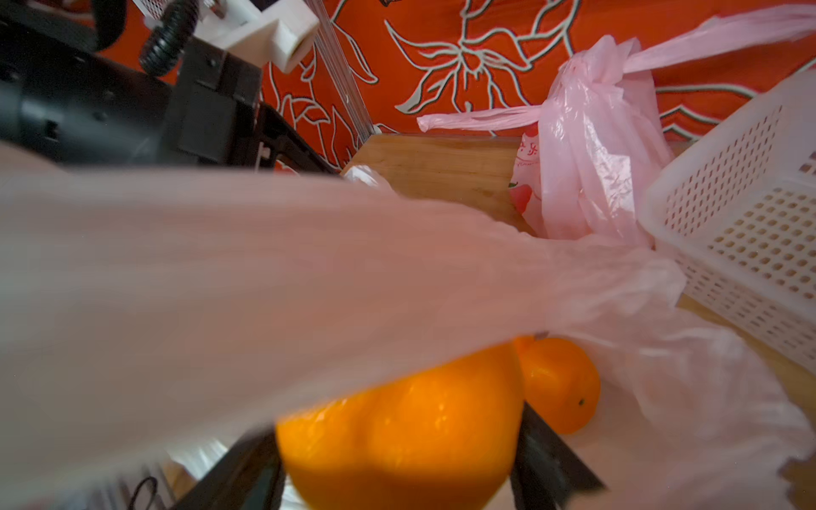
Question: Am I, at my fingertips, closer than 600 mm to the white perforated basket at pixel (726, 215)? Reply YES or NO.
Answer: YES

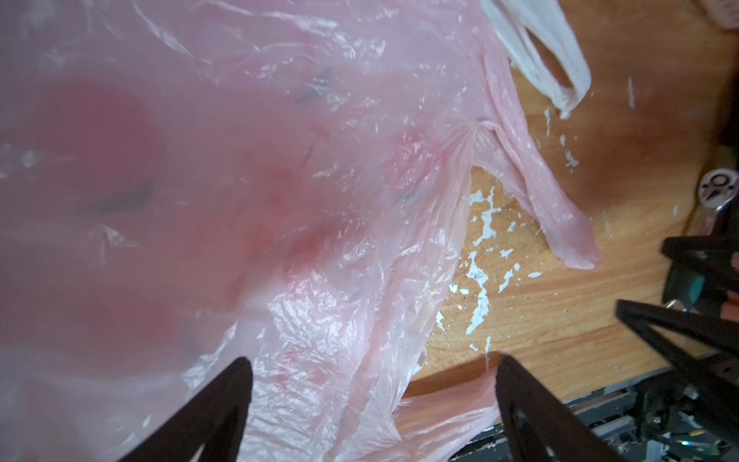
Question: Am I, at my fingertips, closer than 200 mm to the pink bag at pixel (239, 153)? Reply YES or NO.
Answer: YES

